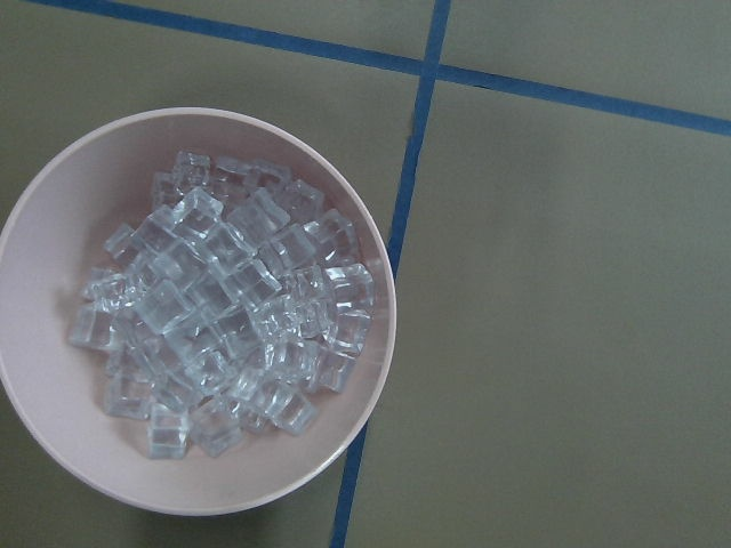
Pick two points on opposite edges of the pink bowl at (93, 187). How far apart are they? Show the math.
True span ~ 20.0 cm
Edge pixels: (198, 109), (198, 514)
Apparent span = 514 - 109 = 405 px
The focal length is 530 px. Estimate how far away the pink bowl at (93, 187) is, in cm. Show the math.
Depth = focal length * true span / apparent span = 530 * 20.0 / 405 = 26.2 cm
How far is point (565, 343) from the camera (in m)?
0.356
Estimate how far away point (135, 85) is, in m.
0.348
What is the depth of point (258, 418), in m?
0.310
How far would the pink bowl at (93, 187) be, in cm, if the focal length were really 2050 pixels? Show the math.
Depth = focal length * true span / apparent span = 2050 * 20.0 / 405 = 101.2 cm
